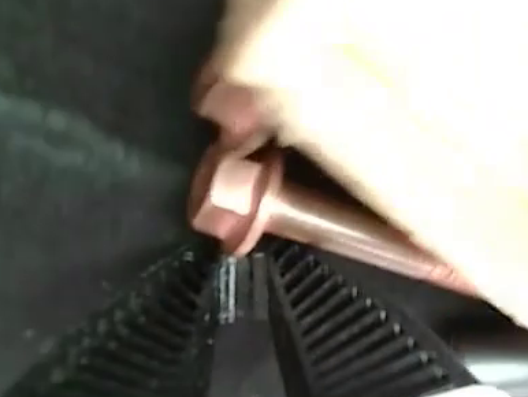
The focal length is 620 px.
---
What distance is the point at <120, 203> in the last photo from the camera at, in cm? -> 12.4
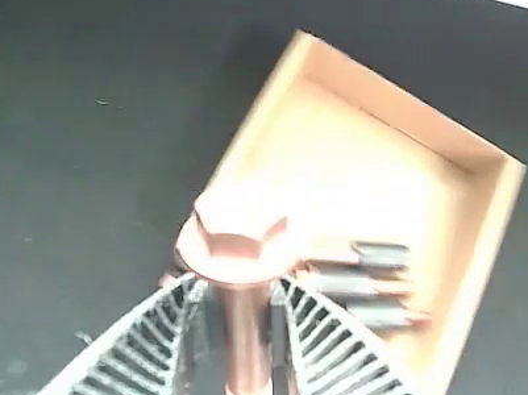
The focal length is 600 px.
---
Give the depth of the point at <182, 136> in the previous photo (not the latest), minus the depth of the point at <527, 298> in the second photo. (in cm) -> -26.1
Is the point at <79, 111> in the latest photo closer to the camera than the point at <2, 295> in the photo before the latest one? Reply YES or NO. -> NO.
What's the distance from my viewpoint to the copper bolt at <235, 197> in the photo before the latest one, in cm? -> 11.2
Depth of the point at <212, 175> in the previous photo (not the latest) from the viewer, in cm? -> 11.2
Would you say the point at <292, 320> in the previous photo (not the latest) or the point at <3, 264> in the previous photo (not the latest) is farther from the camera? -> point at <3, 264> in the previous photo (not the latest)
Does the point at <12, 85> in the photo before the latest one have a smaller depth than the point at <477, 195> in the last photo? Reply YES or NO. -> YES.
